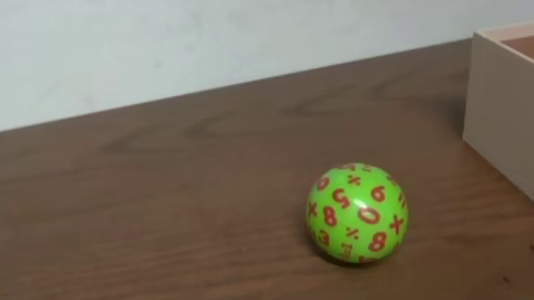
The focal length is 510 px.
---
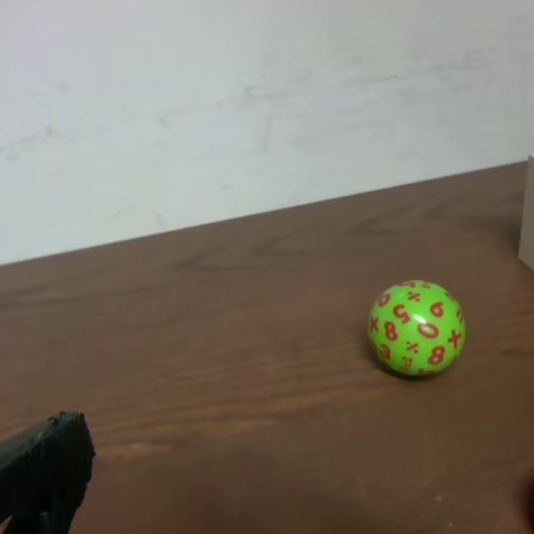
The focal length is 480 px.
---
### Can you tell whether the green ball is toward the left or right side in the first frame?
Right.

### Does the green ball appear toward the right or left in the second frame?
Right.

